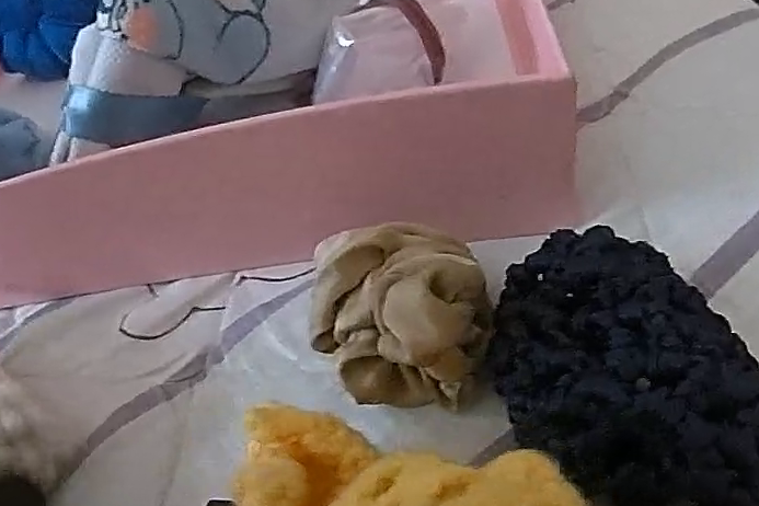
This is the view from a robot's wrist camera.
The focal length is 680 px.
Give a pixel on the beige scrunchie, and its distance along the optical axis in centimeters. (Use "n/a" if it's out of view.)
(402, 313), 10.9 cm
